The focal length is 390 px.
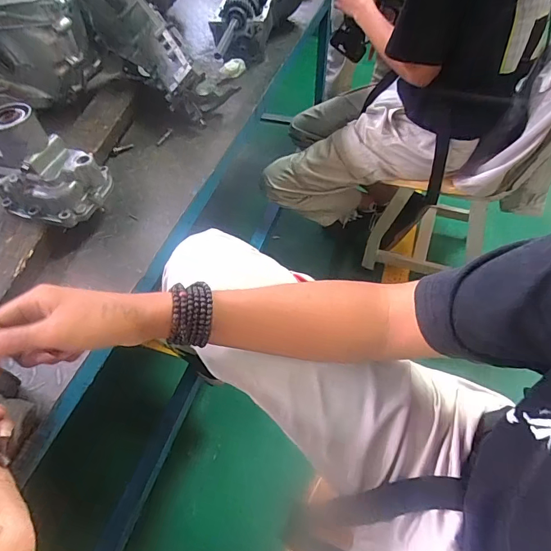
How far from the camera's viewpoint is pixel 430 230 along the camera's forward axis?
135.7cm

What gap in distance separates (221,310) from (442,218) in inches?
45.11

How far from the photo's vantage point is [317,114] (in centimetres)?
121.6

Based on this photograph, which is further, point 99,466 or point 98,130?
point 99,466

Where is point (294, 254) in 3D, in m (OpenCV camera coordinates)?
(0.073, -0.082, 1.534)

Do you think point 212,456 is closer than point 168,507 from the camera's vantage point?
No

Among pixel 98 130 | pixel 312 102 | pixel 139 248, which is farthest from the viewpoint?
pixel 312 102

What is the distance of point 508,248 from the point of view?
0.356 m

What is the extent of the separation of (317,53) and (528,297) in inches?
46.30

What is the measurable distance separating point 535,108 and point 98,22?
941mm

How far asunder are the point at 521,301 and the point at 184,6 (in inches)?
47.38

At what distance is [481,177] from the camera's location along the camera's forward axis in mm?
952

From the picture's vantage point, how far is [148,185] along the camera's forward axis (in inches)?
26.77

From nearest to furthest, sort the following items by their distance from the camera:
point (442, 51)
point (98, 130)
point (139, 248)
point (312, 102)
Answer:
point (139, 248), point (98, 130), point (442, 51), point (312, 102)

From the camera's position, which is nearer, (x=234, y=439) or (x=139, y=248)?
(x=139, y=248)

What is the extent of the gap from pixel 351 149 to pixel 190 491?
957 mm

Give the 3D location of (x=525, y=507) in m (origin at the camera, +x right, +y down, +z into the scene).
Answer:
(0.205, 0.190, 0.344)

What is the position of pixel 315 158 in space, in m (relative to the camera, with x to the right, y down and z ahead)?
(0.106, -0.314, 1.044)

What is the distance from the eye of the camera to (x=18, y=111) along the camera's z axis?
1.682ft

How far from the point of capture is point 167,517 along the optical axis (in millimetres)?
950

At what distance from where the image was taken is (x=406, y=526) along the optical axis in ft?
1.402

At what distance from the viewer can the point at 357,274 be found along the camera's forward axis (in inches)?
61.17

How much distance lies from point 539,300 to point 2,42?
91.4cm
